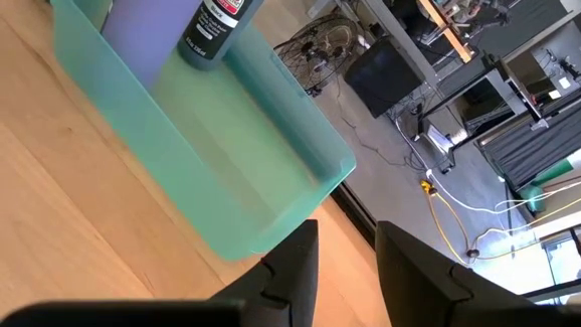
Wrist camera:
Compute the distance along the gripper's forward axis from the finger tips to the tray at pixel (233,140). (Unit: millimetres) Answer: 251
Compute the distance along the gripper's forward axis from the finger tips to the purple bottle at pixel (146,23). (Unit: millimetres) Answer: 157
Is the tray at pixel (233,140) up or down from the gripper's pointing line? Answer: down
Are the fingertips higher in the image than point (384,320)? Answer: yes
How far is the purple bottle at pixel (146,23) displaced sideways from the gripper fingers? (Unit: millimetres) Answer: 134 to the left
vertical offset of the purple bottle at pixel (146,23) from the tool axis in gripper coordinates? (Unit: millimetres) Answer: 78 up
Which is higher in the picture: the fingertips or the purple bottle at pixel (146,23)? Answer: the purple bottle at pixel (146,23)
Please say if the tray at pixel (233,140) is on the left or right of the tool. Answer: left
